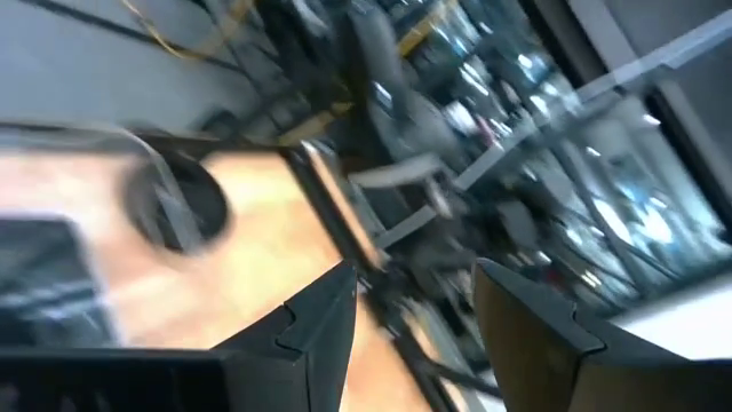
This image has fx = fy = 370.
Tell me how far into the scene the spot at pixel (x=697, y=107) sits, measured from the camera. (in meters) Maybe 2.600m.
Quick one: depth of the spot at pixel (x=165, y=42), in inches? About 90.6in from the camera.
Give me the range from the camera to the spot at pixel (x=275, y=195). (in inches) Around 26.8in.
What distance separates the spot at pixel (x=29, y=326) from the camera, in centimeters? 27.4cm, roughly.
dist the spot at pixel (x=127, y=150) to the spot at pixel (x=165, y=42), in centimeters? 233.1cm
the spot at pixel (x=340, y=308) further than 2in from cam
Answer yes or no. Yes
